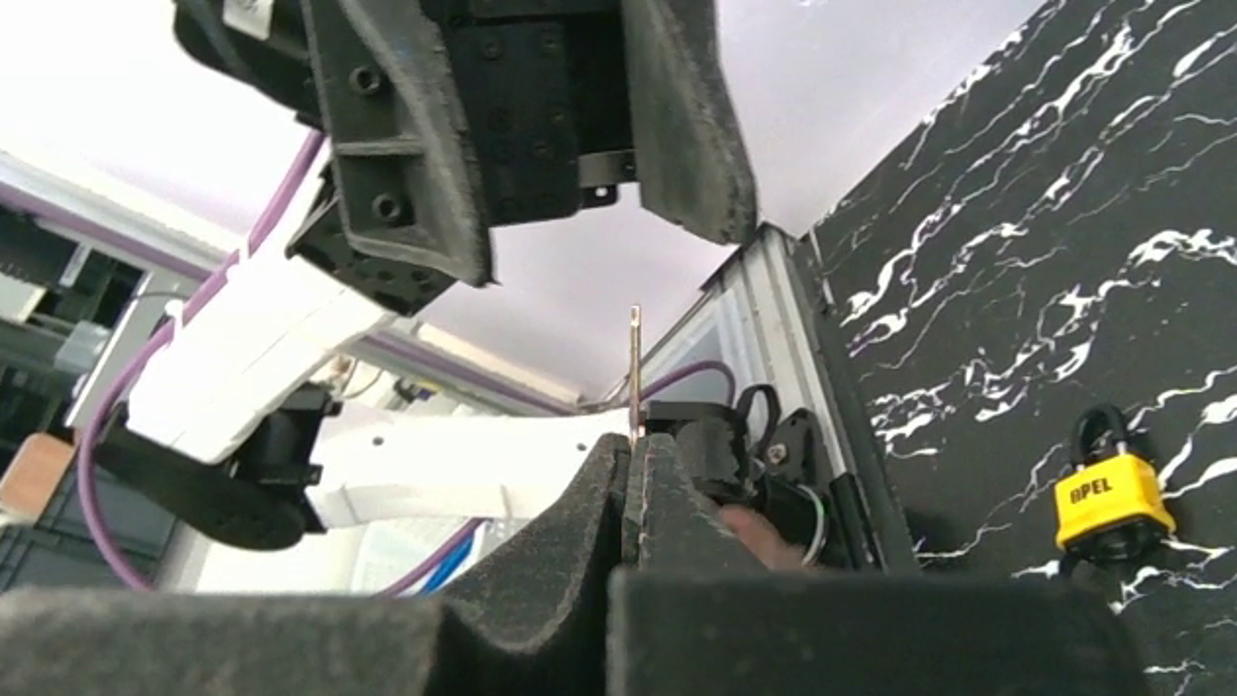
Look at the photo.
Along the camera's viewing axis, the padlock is 389 mm out.
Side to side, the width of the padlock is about 46 mm.
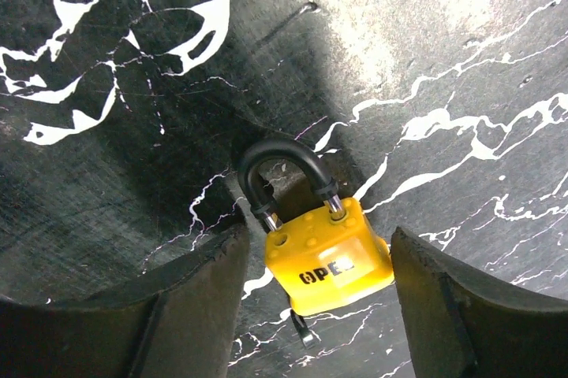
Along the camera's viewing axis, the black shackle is 122 mm out.
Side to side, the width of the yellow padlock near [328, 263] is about 40 mm.
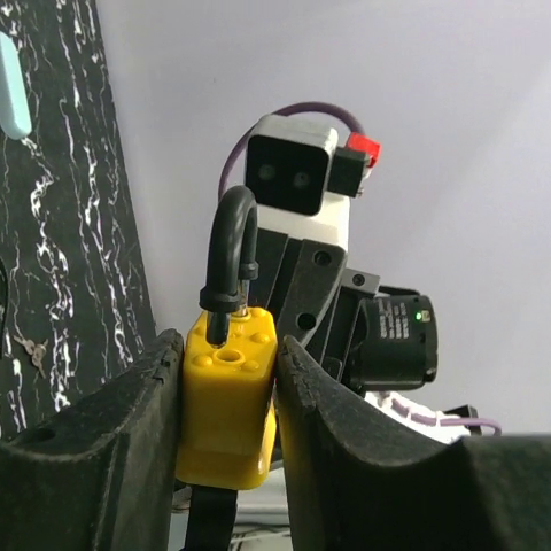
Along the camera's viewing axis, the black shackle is 122 mm out.
